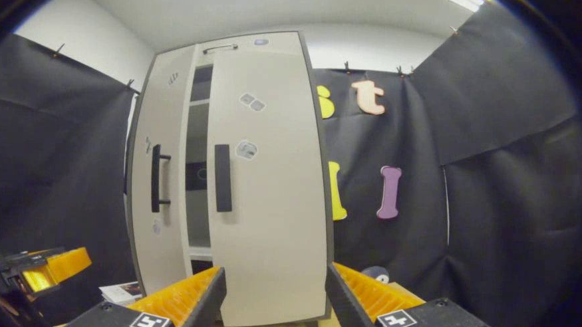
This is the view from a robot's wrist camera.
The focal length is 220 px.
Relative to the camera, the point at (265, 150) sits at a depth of 0.495 metres.
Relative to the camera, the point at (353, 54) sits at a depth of 1.293 metres.
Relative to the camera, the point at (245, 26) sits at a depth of 1.472 metres.
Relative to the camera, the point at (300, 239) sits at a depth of 0.458 metres.
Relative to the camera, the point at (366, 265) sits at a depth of 0.983 metres.
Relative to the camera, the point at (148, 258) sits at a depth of 0.410 metres.
